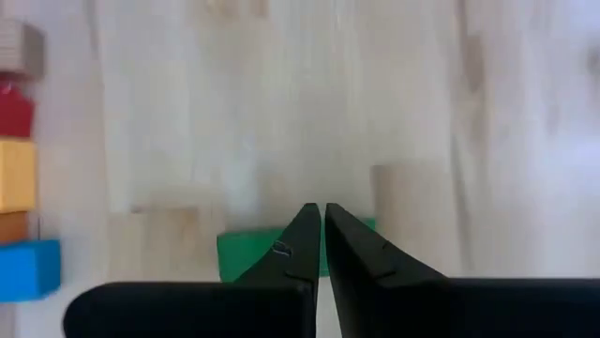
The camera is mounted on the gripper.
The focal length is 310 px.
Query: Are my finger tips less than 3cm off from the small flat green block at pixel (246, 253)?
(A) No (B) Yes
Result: A
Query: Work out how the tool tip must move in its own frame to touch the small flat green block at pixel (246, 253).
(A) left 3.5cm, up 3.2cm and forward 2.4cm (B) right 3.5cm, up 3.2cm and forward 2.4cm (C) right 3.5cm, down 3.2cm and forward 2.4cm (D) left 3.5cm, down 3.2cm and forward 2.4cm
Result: D
